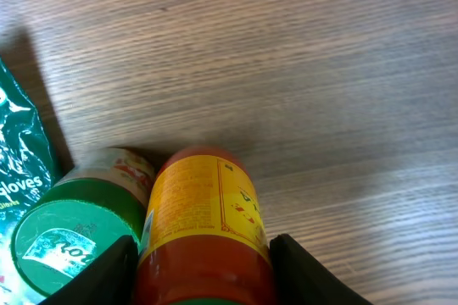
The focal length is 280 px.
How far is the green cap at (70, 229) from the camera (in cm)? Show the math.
Actual span ≈ 6.8 cm
Edge pixels: (14, 262), (131, 195)
Apparent span = √((131 - 14)² + (262 - 195)²) = 135 px
Distance from the camera = focal length × actual span / apparent span = 280 × 6.8 / 135 = 14.1 cm
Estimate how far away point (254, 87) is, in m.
0.198
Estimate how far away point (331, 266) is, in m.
0.250
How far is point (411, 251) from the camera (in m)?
0.247
